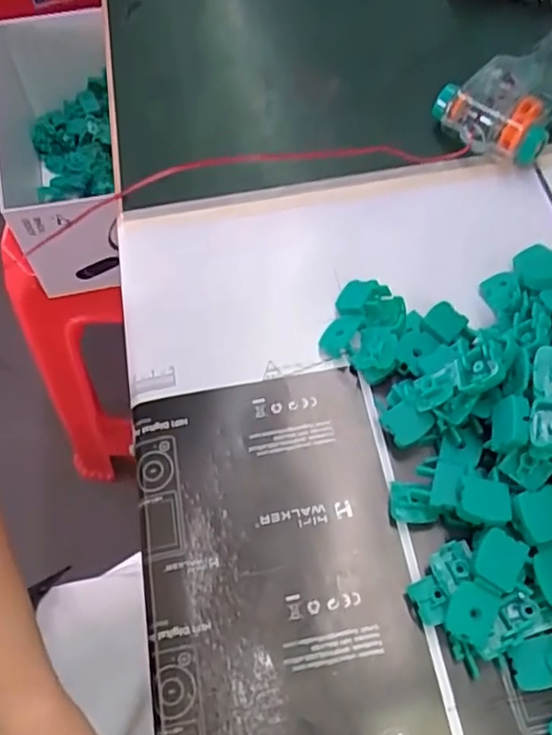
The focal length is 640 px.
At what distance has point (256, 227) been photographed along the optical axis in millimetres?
373

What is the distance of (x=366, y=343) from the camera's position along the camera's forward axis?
31.1cm

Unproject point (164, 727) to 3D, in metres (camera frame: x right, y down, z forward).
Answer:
(-0.042, 0.138, 0.249)

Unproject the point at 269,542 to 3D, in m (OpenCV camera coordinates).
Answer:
(-0.003, 0.076, 0.279)

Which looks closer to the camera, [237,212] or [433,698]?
[433,698]

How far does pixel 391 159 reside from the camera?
0.366 meters

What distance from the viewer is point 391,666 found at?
0.253 metres

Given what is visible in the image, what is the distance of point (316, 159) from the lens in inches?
13.97

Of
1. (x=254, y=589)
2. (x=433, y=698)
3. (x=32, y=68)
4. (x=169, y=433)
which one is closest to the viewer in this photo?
(x=433, y=698)

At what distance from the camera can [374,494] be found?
286 mm

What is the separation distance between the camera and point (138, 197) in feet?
1.192

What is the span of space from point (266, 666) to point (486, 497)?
0.361ft

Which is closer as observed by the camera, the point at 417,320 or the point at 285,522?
the point at 285,522

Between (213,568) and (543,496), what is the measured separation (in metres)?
0.139

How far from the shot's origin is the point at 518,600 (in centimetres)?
24.9

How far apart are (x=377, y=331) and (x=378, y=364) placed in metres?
0.021

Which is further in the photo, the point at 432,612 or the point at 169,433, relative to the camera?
the point at 169,433

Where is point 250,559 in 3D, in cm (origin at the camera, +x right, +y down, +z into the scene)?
(-1.1, 8.2, 27.6)

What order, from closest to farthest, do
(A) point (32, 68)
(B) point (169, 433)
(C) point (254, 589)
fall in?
(C) point (254, 589), (B) point (169, 433), (A) point (32, 68)

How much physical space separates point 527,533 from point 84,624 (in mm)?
319

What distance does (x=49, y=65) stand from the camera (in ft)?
2.261

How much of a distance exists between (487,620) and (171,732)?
0.128 meters

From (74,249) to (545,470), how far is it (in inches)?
17.96
